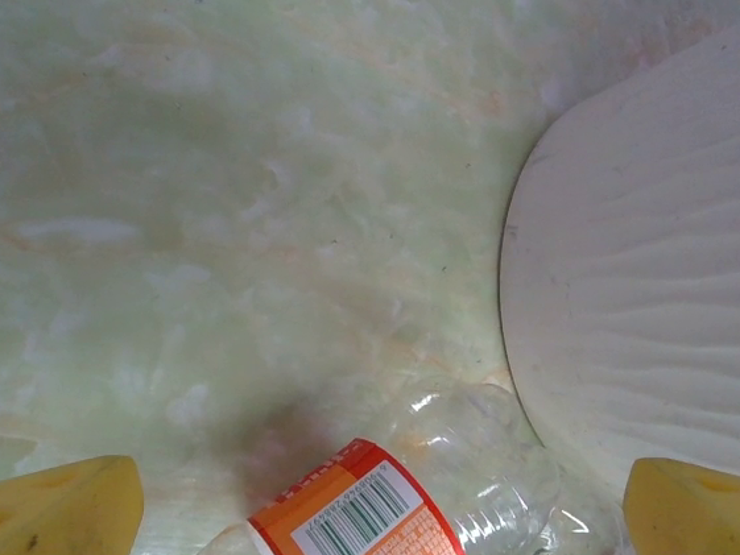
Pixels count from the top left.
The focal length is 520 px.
1. Tell me how far into the scene the spot at pixel (565, 467) sits, measured from the camera.
0.24m
2. Which of the spot at pixel (513, 170) and the orange-labelled bottle located at (376, 535) is the camera farther from?
the spot at pixel (513, 170)
3. Depth estimate for the spot at pixel (239, 75), please.
0.18m
4. From the camera, how far is the spot at pixel (201, 86)?
0.17m
5. In three-dimensional space, how far apart are the spot at pixel (565, 467) and the orange-labelled bottle located at (376, 535)?
0.14m
